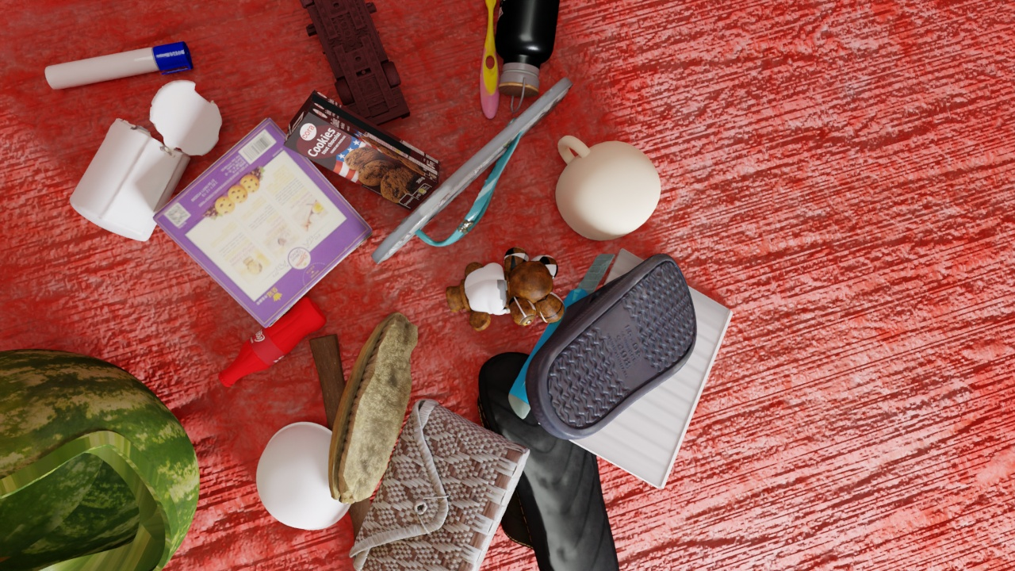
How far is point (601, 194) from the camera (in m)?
0.687
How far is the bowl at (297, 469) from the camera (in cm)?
72.1
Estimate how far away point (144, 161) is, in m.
0.660
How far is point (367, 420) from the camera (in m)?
0.700
